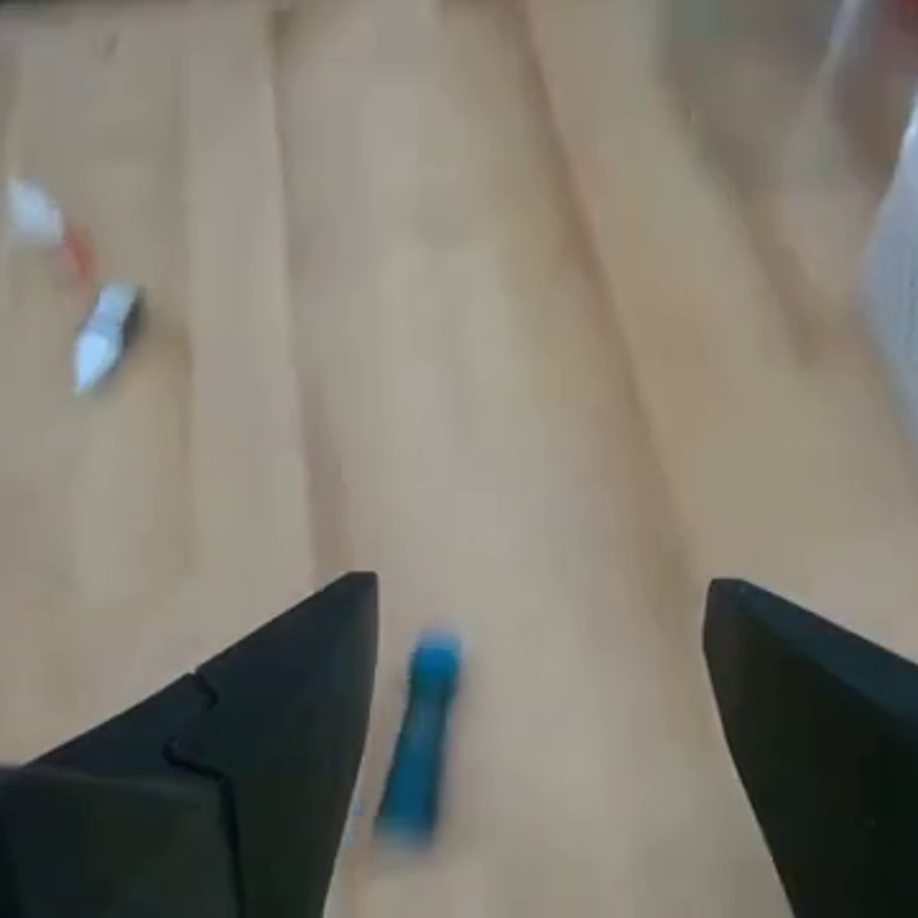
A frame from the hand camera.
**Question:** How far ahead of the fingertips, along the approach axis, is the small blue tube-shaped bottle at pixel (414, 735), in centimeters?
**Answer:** Approx. 12.9cm.

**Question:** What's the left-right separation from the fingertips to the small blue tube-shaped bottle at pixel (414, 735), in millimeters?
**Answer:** Maybe 33mm to the left.

